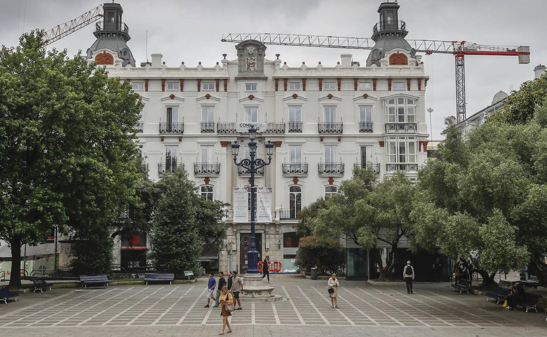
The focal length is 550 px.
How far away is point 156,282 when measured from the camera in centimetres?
3481

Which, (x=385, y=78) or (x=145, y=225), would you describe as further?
(x=385, y=78)

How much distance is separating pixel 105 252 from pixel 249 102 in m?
20.7

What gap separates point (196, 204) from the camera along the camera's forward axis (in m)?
40.8

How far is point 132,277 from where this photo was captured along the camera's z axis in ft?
125

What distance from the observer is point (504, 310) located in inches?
896

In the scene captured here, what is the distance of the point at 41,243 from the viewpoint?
2780 centimetres

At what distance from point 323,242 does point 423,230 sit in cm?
1458

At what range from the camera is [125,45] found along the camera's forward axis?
5419 centimetres

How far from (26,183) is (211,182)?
2310 cm

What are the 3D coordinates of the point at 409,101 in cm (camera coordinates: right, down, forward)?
(1234, -612, 5006)

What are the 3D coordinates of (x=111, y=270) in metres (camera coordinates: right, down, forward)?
(-10.70, 6.78, 36.47)

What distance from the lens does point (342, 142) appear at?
50.0 meters

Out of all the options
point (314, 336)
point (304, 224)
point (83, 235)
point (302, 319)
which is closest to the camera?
point (314, 336)

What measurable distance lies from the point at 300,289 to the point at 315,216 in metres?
12.2

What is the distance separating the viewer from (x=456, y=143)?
24516 mm

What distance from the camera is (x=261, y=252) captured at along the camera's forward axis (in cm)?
4822

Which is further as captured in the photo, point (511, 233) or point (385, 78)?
point (385, 78)

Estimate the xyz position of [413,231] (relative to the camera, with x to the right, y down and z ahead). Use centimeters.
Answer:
(742, 335, 2928)

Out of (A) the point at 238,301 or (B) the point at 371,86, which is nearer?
(A) the point at 238,301

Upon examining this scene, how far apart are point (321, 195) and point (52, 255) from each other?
2359 centimetres

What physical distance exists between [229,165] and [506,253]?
110 ft

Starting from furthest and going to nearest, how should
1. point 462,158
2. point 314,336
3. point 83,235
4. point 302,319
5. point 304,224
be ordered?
point 304,224 → point 83,235 → point 462,158 → point 302,319 → point 314,336
